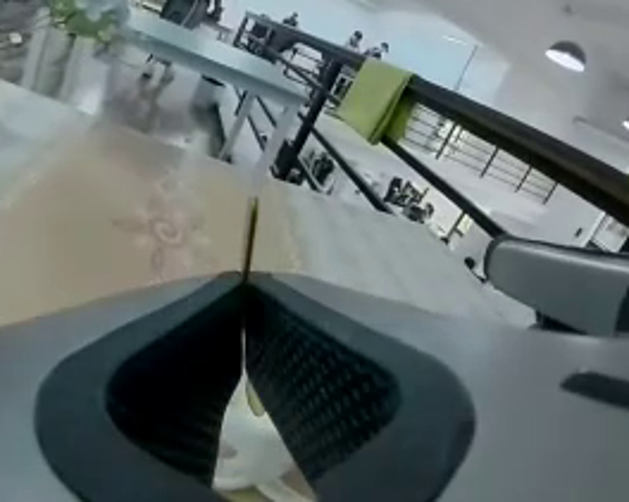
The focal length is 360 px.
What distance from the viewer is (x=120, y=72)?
5.946 ft

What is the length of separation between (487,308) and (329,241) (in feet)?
0.657

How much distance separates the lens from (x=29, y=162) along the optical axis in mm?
208

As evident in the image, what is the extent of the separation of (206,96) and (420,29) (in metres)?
2.685

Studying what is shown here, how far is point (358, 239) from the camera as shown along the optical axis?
0.410 metres

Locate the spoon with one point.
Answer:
(246, 236)

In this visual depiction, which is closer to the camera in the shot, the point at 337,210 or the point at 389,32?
the point at 337,210

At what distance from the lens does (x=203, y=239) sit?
268 mm

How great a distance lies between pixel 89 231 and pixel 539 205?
625.0 centimetres

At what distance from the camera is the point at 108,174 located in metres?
0.254

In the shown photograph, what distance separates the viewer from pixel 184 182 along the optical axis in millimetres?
312

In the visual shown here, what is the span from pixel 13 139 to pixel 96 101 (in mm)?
1523

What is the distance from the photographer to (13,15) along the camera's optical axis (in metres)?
1.592

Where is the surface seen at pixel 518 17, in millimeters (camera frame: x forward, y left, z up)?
(3109, -2280, 2171)

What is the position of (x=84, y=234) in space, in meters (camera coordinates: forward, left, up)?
(0.201, 0.141, 0.001)

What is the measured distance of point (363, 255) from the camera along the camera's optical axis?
380 millimetres

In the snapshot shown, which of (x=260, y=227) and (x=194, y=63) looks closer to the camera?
(x=260, y=227)
